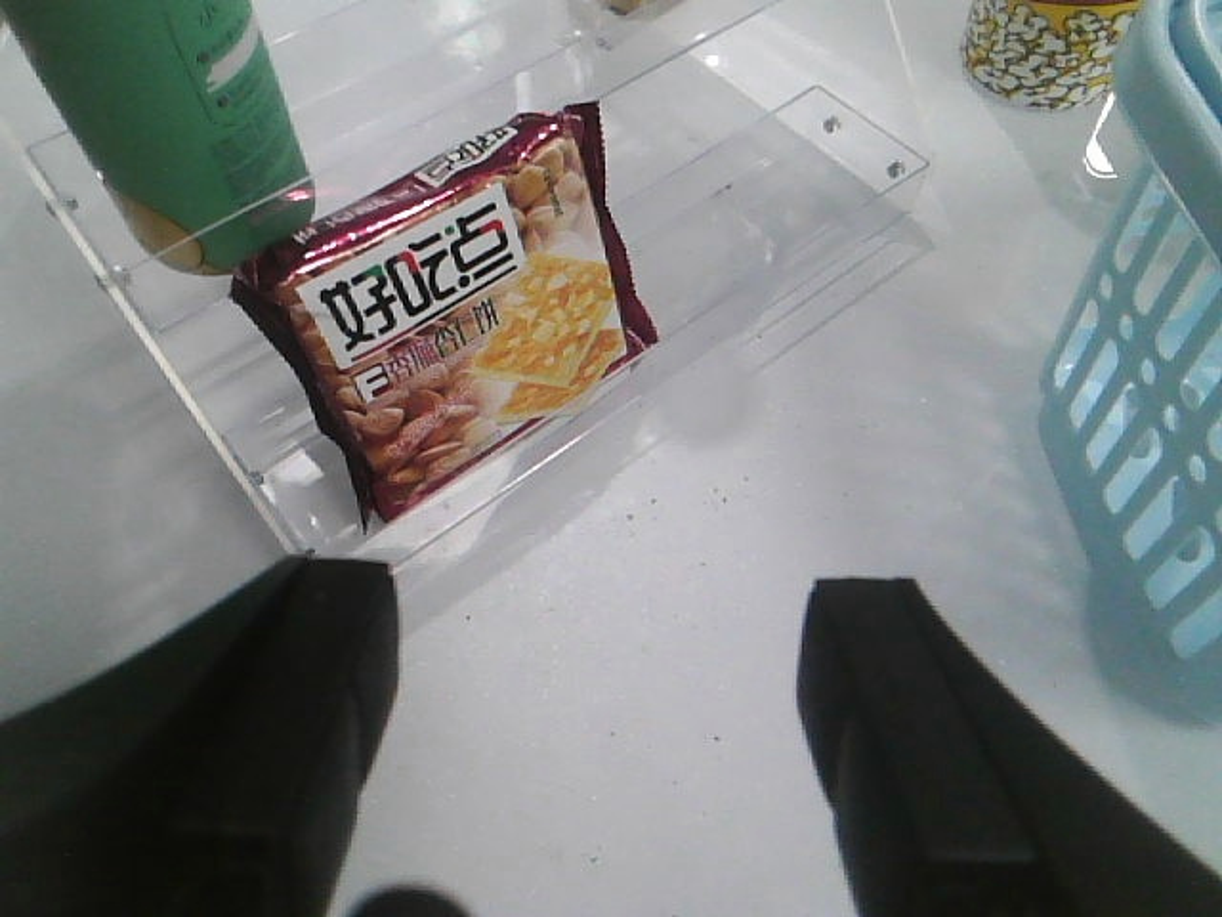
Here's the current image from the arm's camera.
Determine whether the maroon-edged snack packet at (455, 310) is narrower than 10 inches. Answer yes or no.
yes
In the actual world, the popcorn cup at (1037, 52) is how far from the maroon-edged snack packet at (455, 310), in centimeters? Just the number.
36.1
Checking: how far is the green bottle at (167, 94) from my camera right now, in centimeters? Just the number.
27.4
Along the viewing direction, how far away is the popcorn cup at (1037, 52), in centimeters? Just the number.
50.2
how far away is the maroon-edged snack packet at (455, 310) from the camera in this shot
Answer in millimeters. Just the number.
339
